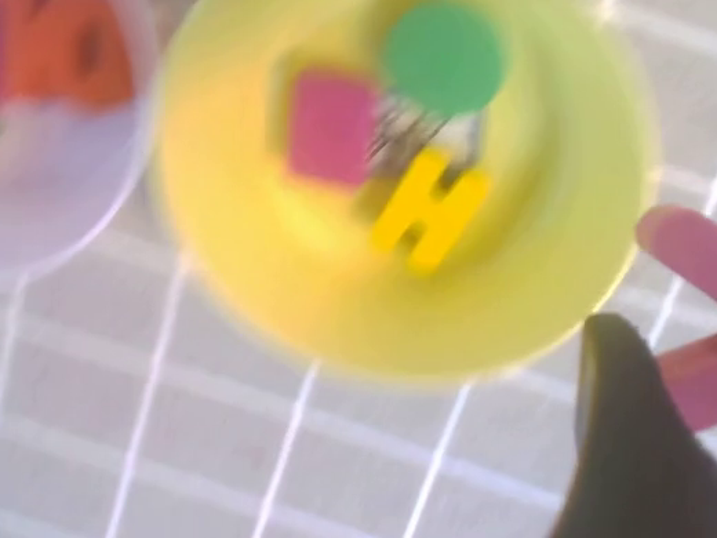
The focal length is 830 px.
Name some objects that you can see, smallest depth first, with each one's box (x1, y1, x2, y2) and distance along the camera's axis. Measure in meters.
1. magenta square block: [288, 68, 378, 186], 0.235 m
2. yellow letter H: [372, 148, 489, 273], 0.238 m

